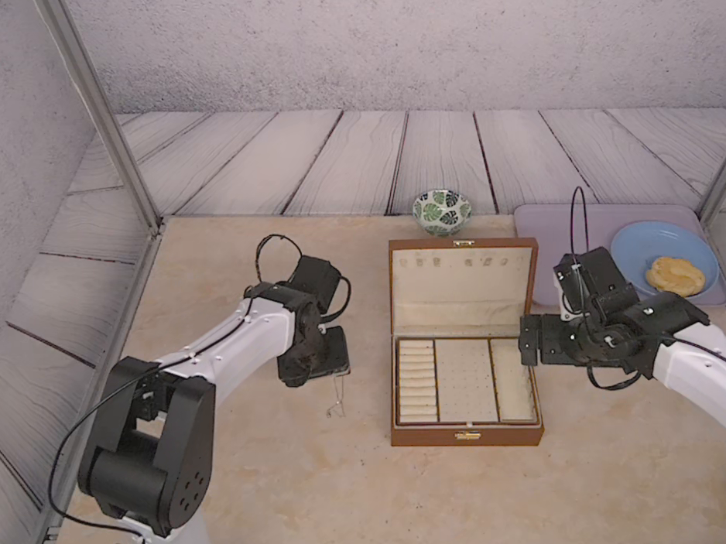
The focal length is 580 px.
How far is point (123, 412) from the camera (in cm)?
48.9
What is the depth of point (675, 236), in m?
1.172
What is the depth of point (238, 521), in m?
0.845
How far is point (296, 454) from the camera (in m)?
0.908
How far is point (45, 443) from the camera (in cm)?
90.6
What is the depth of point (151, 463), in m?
0.489
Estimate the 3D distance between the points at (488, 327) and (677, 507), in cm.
37.8
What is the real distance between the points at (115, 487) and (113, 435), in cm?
4.3
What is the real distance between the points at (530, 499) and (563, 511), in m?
0.048
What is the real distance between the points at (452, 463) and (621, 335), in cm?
41.7
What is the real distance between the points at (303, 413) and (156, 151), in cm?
59.4
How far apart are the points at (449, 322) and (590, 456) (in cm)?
30.1
